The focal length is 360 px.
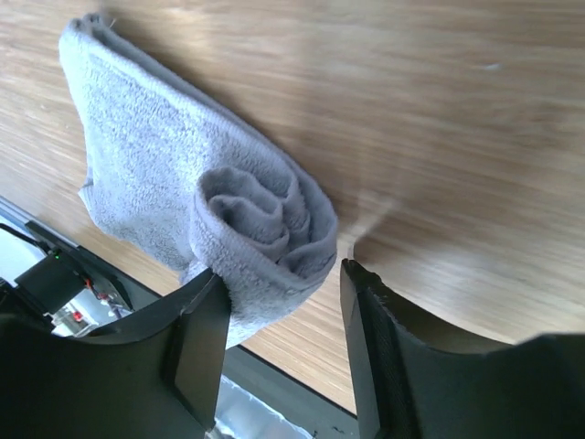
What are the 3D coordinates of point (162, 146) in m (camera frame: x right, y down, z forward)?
(-0.056, -0.031, 0.152)

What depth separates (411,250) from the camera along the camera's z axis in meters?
0.128

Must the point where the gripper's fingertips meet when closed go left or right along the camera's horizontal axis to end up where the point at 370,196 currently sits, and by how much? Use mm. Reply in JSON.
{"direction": "right", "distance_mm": 29}

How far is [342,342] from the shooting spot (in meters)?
0.206

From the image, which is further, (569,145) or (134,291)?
(134,291)

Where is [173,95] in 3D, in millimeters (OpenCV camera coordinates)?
(-45, -46, 132)

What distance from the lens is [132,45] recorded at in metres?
0.136

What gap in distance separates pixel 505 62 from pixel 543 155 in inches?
0.95

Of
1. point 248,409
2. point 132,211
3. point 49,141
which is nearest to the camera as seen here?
point 132,211

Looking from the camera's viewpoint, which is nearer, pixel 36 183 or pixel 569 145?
pixel 569 145

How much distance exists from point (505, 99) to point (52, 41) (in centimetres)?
19.7

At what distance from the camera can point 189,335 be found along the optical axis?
0.085 m

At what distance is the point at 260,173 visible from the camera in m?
0.132

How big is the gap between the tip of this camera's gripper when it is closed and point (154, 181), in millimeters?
76

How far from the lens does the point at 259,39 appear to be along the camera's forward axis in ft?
0.351

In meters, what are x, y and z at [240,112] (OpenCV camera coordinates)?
(-0.019, -0.039, 0.131)

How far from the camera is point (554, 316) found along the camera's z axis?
0.111 metres

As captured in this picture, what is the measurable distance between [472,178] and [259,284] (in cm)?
7.2

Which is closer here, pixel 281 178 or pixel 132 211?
pixel 281 178

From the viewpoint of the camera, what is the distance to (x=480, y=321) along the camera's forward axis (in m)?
0.131

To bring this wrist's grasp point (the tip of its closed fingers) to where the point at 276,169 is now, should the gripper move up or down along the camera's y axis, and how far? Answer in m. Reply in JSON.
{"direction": "up", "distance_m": 0.036}

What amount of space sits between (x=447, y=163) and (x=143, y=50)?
0.395 ft

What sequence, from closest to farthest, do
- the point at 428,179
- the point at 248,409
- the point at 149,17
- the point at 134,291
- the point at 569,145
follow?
the point at 569,145, the point at 428,179, the point at 149,17, the point at 134,291, the point at 248,409

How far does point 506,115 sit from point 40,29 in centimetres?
20.4

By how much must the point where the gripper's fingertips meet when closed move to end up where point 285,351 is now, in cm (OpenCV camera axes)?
(-0.3, 8.1, 11.8)

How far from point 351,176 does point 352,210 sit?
0.016 m

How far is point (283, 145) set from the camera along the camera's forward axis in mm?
130
